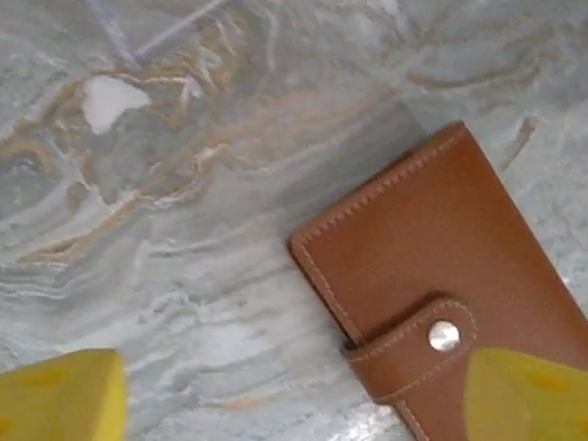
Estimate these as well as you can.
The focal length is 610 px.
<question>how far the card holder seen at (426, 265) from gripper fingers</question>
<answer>11.5 cm</answer>
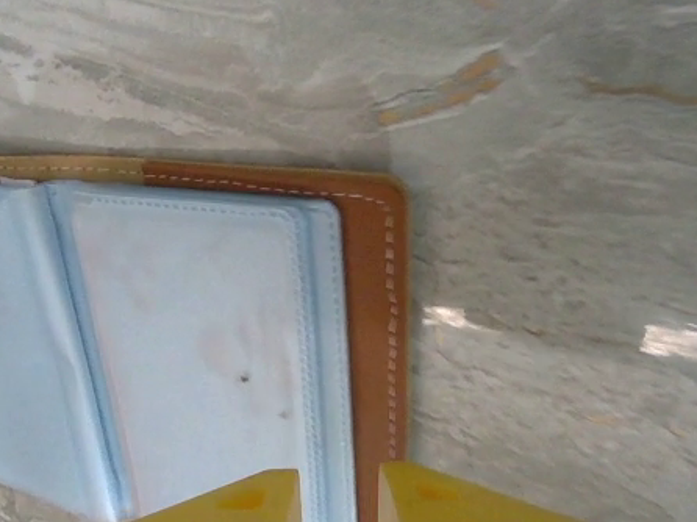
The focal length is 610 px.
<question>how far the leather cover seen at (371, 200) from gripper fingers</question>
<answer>4.8 cm</answer>
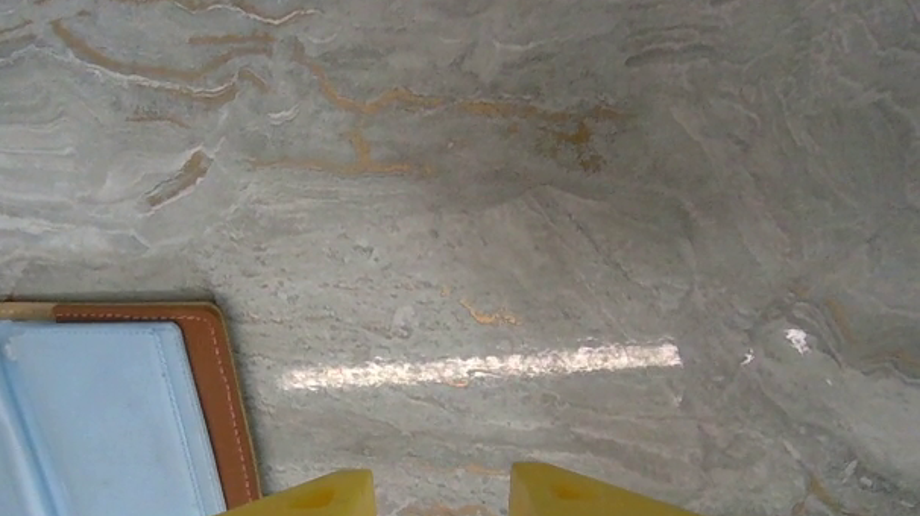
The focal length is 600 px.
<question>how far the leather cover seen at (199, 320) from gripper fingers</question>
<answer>9.9 cm</answer>
